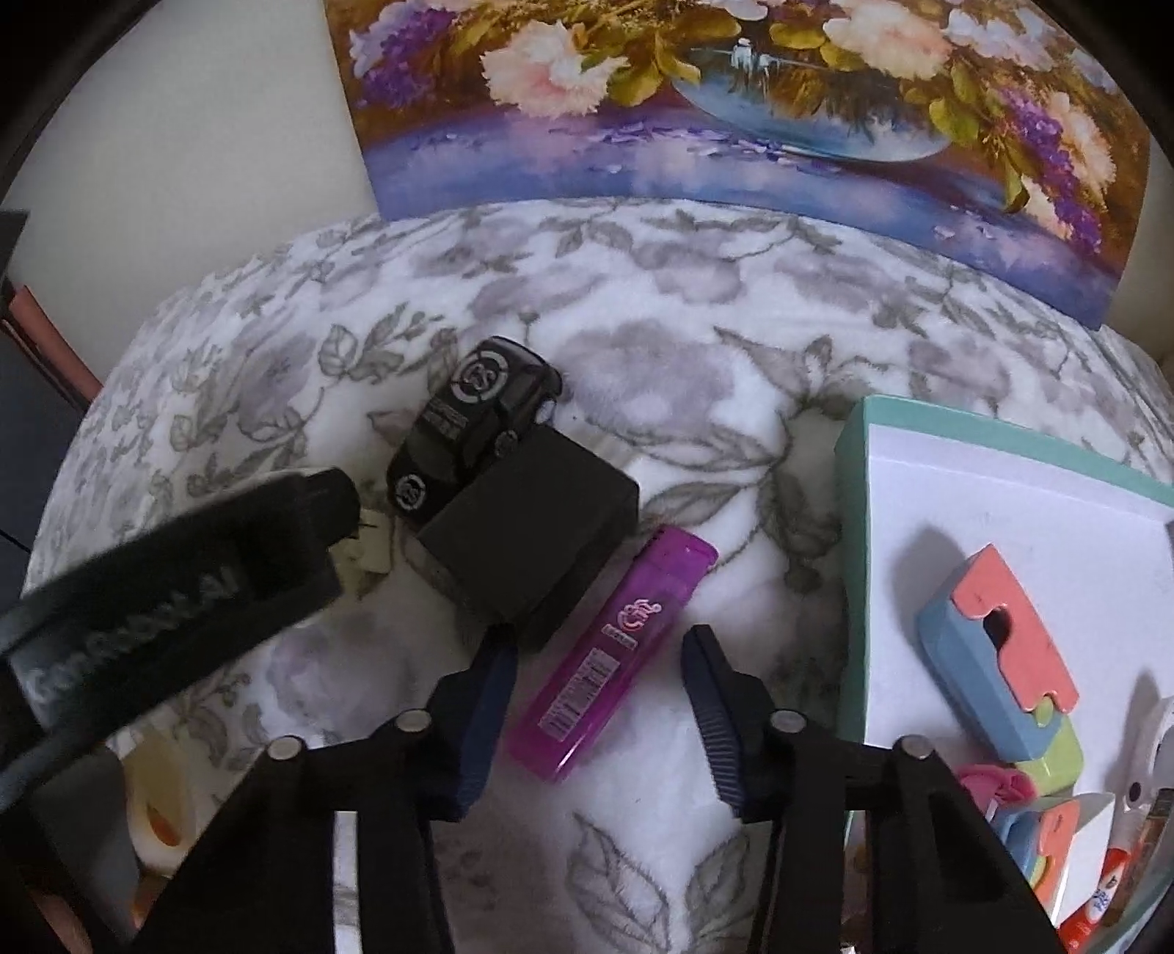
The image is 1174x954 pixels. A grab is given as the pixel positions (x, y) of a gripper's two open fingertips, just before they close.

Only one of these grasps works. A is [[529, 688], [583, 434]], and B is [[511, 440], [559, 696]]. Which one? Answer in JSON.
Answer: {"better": "A", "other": "blocked"}

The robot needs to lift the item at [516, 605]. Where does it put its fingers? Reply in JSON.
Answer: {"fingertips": [[451, 638], [619, 454]]}

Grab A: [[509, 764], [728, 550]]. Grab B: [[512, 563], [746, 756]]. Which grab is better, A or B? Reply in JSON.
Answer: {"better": "A", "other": "blocked"}

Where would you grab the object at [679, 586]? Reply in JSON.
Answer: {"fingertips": [[530, 783], [700, 531]]}

